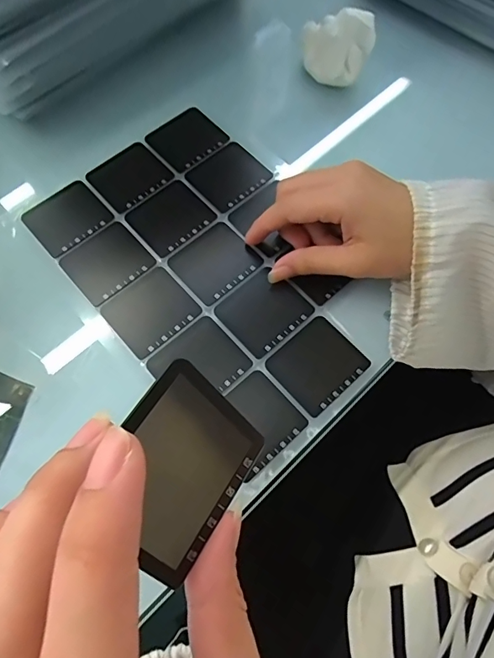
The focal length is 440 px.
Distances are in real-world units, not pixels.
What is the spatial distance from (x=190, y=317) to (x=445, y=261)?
6.60 inches

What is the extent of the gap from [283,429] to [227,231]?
15.4cm

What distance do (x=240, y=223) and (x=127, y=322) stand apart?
0.114 meters

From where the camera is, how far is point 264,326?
303mm

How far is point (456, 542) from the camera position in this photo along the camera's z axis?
0.309 metres

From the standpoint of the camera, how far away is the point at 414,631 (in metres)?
0.306

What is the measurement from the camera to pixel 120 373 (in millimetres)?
293

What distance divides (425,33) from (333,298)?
30.9 cm

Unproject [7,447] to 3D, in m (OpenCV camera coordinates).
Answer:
(-0.151, 0.075, 0.275)

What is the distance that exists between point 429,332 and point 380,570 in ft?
0.640

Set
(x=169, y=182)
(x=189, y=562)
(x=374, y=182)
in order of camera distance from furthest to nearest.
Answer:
1. (x=169, y=182)
2. (x=374, y=182)
3. (x=189, y=562)

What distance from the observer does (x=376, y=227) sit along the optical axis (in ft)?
0.877

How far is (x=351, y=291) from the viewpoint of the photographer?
1.027 ft

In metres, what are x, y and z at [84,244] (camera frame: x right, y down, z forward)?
(-0.122, -0.063, 0.327)

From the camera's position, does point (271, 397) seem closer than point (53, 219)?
Yes

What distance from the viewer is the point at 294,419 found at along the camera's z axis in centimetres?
27.9

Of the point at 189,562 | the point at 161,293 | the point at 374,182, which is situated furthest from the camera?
the point at 161,293

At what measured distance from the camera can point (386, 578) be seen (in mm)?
330

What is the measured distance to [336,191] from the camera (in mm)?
267

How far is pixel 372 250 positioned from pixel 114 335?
181 millimetres

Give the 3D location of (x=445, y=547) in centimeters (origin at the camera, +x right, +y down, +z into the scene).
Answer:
(14.1, 15.5, 30.9)

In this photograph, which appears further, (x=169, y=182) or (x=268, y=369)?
(x=169, y=182)

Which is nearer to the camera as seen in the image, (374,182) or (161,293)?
(374,182)
